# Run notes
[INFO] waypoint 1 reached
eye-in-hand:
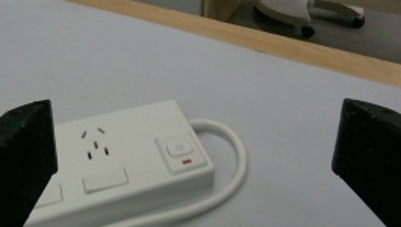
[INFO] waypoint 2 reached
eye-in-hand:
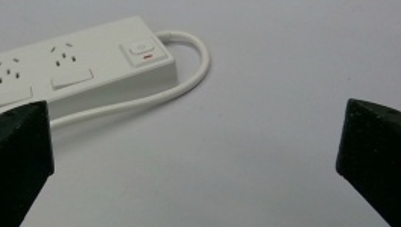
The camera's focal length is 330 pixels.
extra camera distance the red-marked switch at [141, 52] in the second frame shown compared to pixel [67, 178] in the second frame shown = 2.0 inches
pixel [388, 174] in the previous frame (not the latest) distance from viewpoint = 3.3 inches
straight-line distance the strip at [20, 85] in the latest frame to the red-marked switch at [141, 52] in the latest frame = 3.6 inches
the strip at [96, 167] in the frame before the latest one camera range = 9.0 inches
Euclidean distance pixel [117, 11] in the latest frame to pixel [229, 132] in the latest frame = 8.5 inches
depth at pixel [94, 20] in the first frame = 18.1 inches
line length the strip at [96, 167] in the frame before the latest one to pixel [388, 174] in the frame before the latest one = 7.4 inches
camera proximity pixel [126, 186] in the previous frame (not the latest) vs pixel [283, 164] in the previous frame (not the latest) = Pixel [126, 186] in the previous frame (not the latest)
